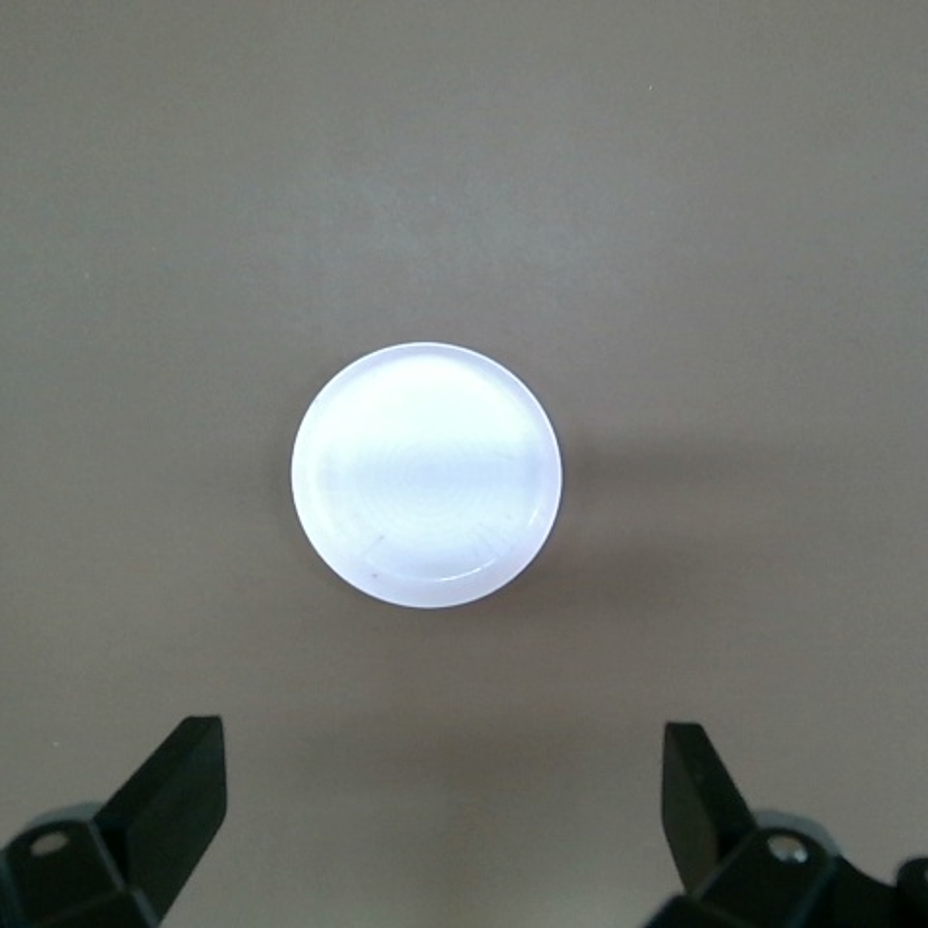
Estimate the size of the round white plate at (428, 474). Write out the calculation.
True span ≈ 18.4 cm
Edge pixels: (292, 474), (561, 474)
Span in pixels = 561 − 292 = 269 px
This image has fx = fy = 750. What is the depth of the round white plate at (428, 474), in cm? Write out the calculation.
Depth = focal length × true span ÷ span in pixels = 750 × 18.4 ÷ 269 = 51.3 cm
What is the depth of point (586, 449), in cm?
52.9
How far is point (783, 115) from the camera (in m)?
0.497
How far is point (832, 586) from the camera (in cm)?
54.4
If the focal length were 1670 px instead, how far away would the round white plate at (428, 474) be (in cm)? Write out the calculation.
Depth = focal length × true span ÷ span in pixels = 1670 × 18.4 ÷ 269 = 114.2 cm
